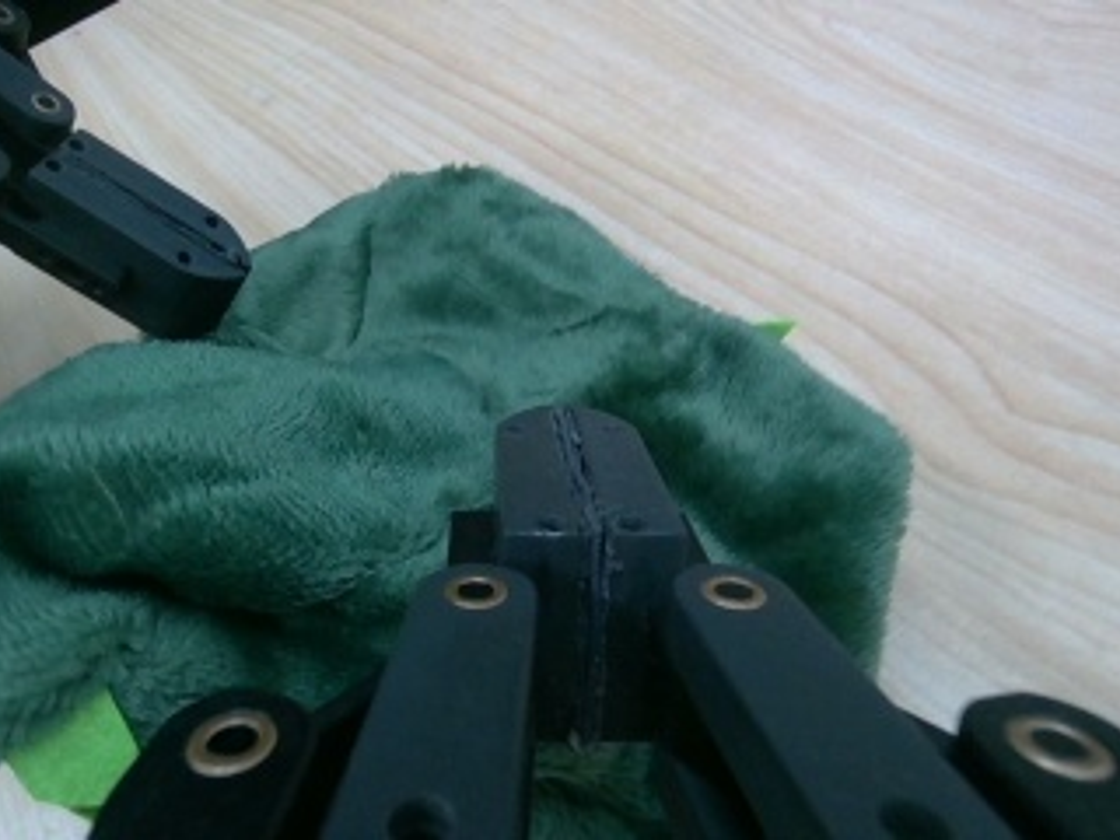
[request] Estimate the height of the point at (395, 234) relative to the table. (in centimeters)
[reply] About 4.6 centimetres.
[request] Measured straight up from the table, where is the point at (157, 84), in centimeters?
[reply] About 0.0 centimetres.
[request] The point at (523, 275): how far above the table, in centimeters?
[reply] About 5.1 centimetres.
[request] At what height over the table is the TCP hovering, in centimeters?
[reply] About 6.8 centimetres.
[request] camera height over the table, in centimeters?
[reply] About 16.4 centimetres.
